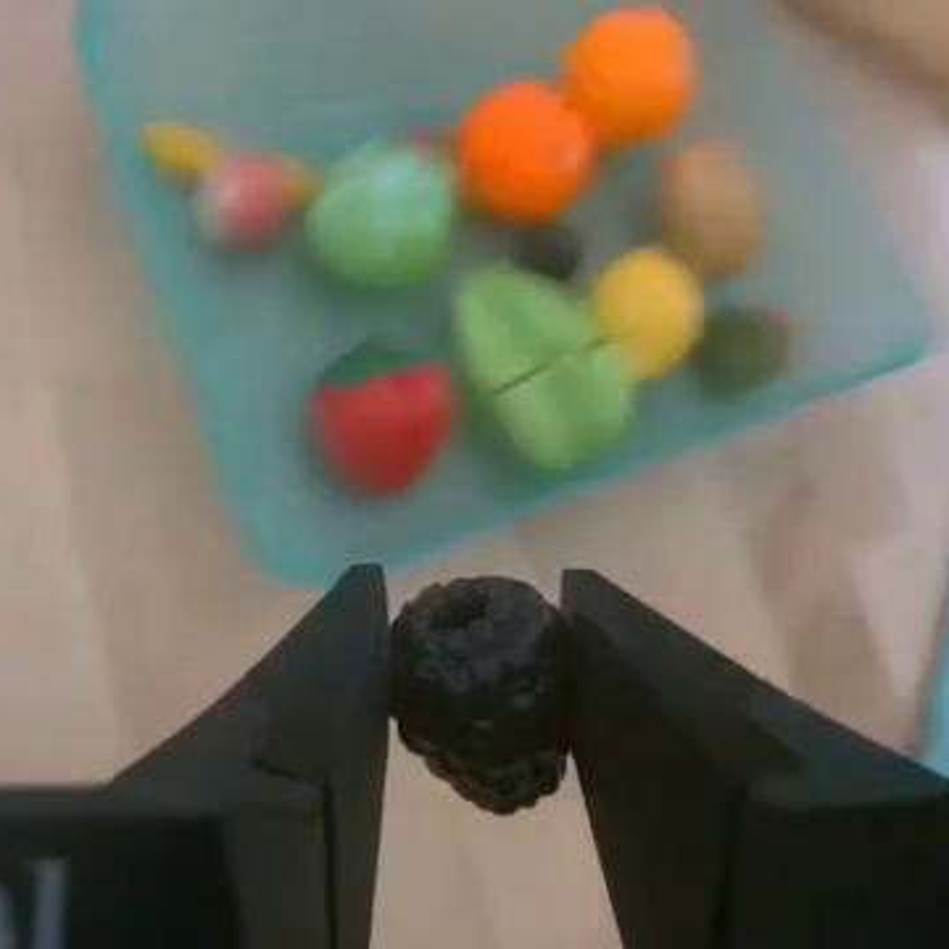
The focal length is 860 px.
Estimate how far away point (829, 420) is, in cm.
36.1
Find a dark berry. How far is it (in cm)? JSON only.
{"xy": [481, 694], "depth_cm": 9.1}
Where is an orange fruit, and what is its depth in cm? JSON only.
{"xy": [523, 141], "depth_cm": 31.5}
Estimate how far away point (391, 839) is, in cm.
25.9
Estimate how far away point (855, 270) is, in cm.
39.5
